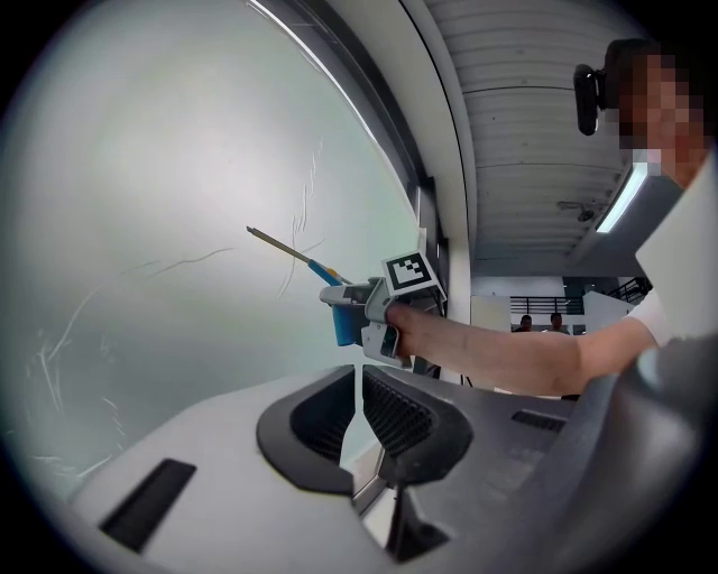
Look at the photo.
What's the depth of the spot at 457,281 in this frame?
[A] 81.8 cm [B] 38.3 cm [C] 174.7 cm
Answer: [C]
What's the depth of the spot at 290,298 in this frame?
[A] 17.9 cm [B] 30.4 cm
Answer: [B]
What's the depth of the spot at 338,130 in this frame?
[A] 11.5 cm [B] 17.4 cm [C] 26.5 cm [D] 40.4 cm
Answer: [D]
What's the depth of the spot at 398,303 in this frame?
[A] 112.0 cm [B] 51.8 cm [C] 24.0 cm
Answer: [C]
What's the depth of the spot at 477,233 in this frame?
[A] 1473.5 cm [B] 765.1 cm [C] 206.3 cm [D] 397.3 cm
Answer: [C]
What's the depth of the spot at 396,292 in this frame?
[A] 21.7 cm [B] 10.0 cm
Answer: [A]
